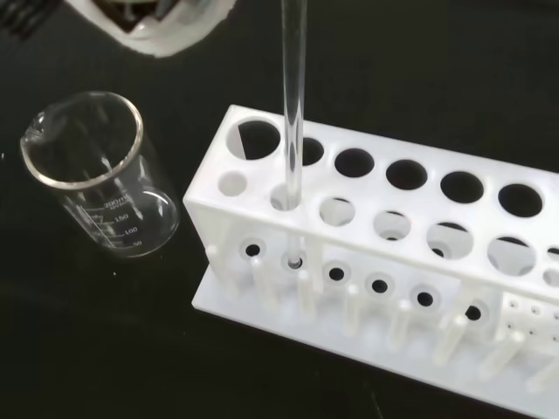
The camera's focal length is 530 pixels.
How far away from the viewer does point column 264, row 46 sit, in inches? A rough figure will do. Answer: 18
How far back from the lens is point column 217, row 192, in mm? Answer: 286
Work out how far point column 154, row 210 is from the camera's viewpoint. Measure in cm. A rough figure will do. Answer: 34
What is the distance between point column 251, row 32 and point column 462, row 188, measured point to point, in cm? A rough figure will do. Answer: 23
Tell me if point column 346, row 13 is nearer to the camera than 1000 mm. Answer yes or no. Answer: Yes.
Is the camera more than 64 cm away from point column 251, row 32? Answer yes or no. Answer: No.
